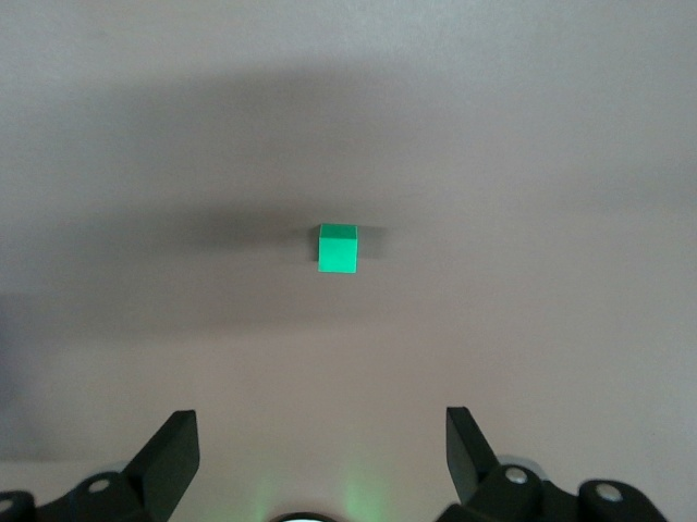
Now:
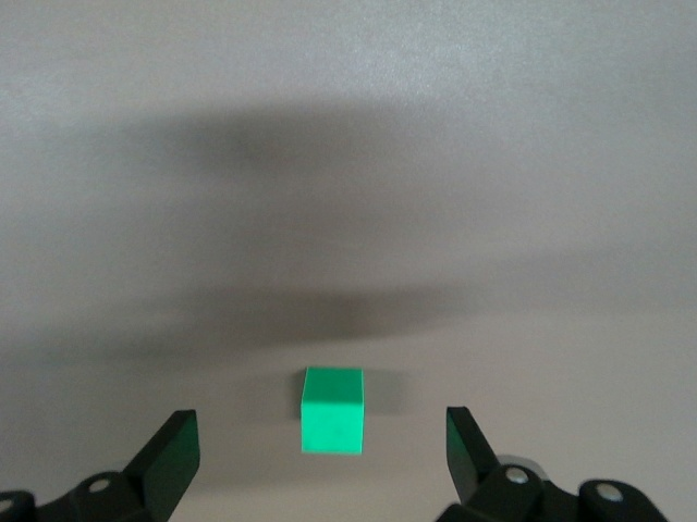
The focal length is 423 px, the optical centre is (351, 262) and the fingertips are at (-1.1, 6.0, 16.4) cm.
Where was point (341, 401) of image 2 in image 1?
[343, 238]
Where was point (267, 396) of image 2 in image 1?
[293, 243]
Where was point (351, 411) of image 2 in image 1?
[349, 243]
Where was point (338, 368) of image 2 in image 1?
[341, 224]
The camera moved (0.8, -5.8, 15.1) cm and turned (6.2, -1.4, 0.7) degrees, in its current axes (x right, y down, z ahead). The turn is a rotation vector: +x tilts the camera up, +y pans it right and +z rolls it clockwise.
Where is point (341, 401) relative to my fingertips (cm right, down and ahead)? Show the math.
In image 1: (343, 238)
Lens distortion: small
With the camera's turn undone = (343, 238) rotated by (-6.2, 1.4, -0.7) degrees = (353, 284)
Shift in y = 284 − 401 = -117 px
Pixels from centre = 284 − 262 = 22 px
Depth = (focal length × move down − pixels from centre × move ahead) / shift = (423 × (-5.8) − 22 × 15.1) / (-117) = (-2453.4 − 332.2) / (-117) = -2785.6 / (-117) = 23.8 cm
Right of the camera = (x − centre x) × depth / focal length = (341 − 351) × 23.8 / 423 = -0.6 cm
Down from the camera = (y − centre y) × depth / focal length = (401 − 262) × 23.8 / 423 = 7.8 cm
Offset = (right, down, depth) − fingertips = (-0.6, 7.8, 23.8) − (-1.1, 6.0, 16.4) = (0.5, 1.8, 7.4) cm
Between the fingers? no
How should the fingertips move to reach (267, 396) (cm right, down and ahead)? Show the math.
In image 1: (293, 243)
Lens distortion: small
With the camera's turn undone = (293, 243) rotated by (-6.2, 1.4, -0.7) degrees = (304, 289)
Shift in y = 289 − 396 = -107 px
Pixels from centre = 289 − 262 = 27 px
Depth = (focal length × move down − pixels from centre × move ahead) / shift = (423 × (-5.8) − 27 × 15.1) / (-107) = (-2453.4 − 407.7) / (-107) = -2861.1 / (-107) = 26.7 cm
Right of the camera = (x − centre x) × depth / focal length = (267 − 351) × 26.7 / 423 = -5.3 cm
Down from the camera = (y − centre y) × depth / focal length = (396 − 262) × 26.7 / 423 = 8.5 cm
Offset = (right, down, depth) − fingertips = (-5.3, 8.5, 26.7) − (-1.1, 6.0, 16.4) = (-4.2, 2.5, 10.3) cm
Between the fingers? no
